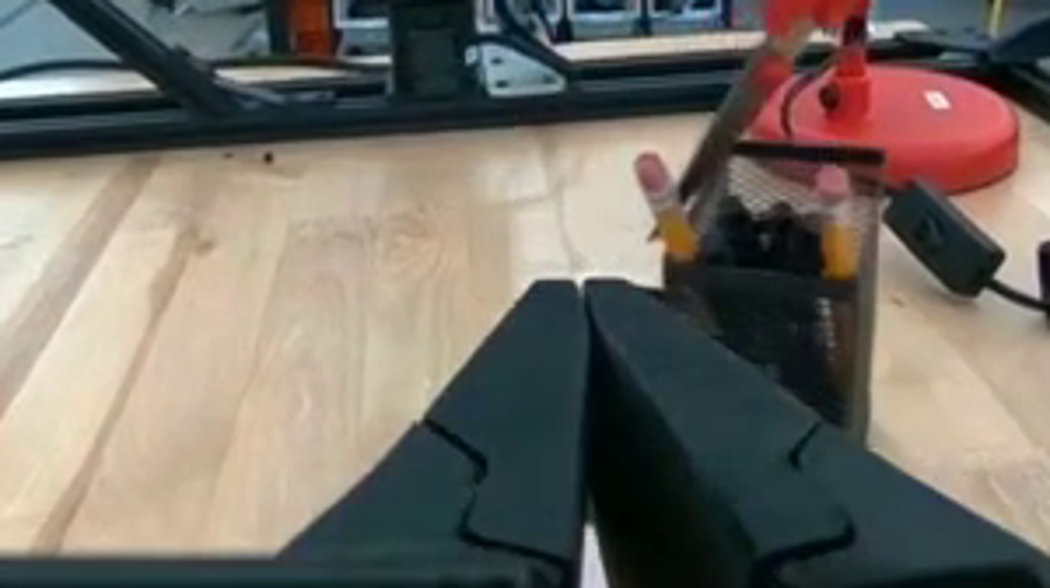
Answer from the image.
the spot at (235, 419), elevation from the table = 0.0 inches.
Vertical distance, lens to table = 10.0 inches.
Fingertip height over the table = 7.7 inches.
